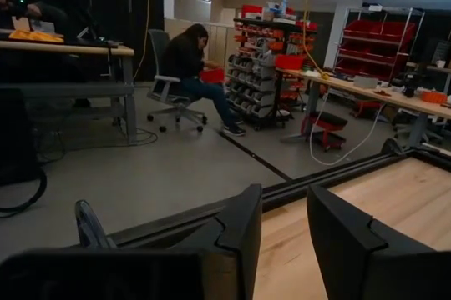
I want to point straight at the black frame bar located at 158,234. In my camera view, up or down?

down

How deep is the black frame bar located at 158,234 relative to the fingertips, in the gripper's pointing direction (mm)? Roughly is fine.

177

Exercise: find the lateral displacement from the fingertips to the black frame bar located at 158,234. [mm] Roughly is fine. Positive means right.

-140

